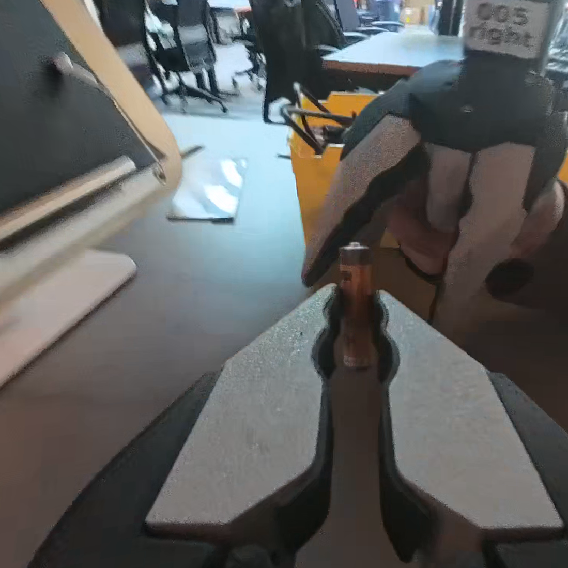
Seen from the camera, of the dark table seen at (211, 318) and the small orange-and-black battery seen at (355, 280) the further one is the dark table.
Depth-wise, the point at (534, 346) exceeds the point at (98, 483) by 21.2 centimeters.
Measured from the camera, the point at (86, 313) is 36.3 centimeters away.
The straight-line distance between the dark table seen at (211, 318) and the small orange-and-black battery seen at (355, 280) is 22.6 centimeters.
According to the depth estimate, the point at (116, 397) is 28.5 centimeters from the camera.
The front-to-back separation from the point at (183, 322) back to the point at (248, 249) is 9.4 centimeters.
